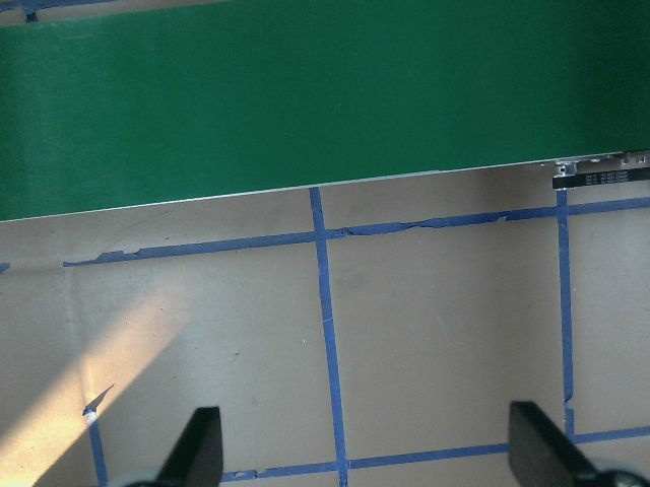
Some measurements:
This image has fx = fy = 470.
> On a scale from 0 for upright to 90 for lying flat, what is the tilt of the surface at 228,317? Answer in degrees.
90 degrees
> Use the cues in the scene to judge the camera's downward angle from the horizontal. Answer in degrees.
83 degrees
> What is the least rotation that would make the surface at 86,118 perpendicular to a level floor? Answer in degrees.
88 degrees
